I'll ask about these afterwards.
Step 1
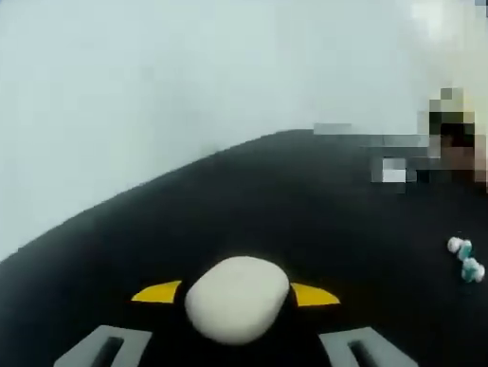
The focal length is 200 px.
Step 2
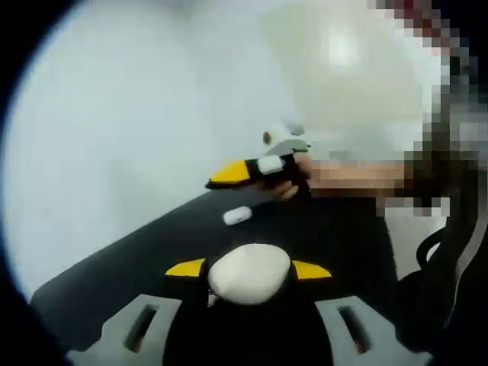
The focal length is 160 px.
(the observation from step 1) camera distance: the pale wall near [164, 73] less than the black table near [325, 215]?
No.
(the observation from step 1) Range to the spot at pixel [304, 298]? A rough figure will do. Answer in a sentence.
The depth of the spot at pixel [304, 298] is 8 cm.
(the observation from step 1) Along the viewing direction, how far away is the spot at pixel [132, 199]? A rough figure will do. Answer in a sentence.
The estimated depth of the spot at pixel [132, 199] from the camera is 30 cm.
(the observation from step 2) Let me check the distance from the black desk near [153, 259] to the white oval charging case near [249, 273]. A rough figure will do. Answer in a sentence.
Measured point to point, the black desk near [153, 259] and the white oval charging case near [249, 273] are 25 cm apart.
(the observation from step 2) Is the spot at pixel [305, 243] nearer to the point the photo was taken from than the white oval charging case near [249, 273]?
No.
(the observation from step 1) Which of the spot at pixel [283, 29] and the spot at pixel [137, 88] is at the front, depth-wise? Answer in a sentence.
Of the spot at pixel [283, 29] and the spot at pixel [137, 88], the one in front from the camera's view is the spot at pixel [137, 88].
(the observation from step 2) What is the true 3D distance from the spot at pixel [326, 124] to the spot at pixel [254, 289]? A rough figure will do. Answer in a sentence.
The real-world distance between the spot at pixel [326, 124] and the spot at pixel [254, 289] is approximately 69 cm.
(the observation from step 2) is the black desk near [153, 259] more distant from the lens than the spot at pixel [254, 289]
Yes.
